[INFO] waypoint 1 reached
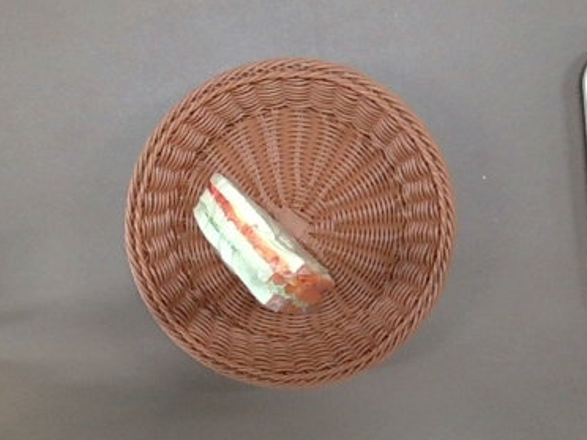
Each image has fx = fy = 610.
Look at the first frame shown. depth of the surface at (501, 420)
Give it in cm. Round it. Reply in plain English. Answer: I'd say 63cm.
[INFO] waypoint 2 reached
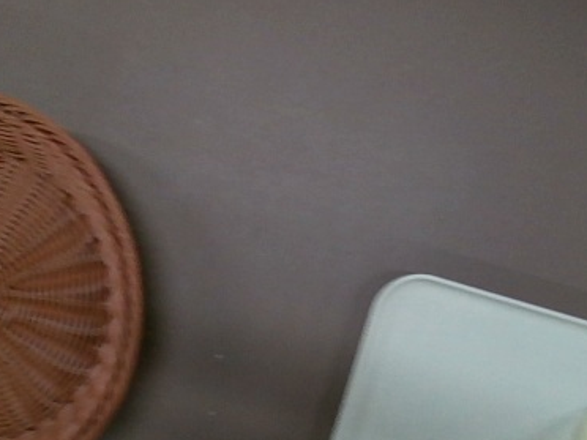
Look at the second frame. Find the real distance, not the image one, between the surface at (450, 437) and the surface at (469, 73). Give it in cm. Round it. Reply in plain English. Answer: It comes to 26cm.
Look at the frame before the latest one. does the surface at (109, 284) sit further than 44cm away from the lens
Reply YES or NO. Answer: YES
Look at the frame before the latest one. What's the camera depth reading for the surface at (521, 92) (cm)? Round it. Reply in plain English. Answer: Looks like 59cm.
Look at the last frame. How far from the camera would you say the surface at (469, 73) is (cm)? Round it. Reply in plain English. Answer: Looks like 44cm.
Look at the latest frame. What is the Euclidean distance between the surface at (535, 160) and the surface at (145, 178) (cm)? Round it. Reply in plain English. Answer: My estimate is 28cm.
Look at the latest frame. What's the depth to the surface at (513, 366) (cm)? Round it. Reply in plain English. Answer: The depth is 43cm.
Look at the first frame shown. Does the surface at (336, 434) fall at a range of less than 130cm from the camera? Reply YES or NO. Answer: YES
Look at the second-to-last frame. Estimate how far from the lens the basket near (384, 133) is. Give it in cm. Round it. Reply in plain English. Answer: Its depth is about 56cm.
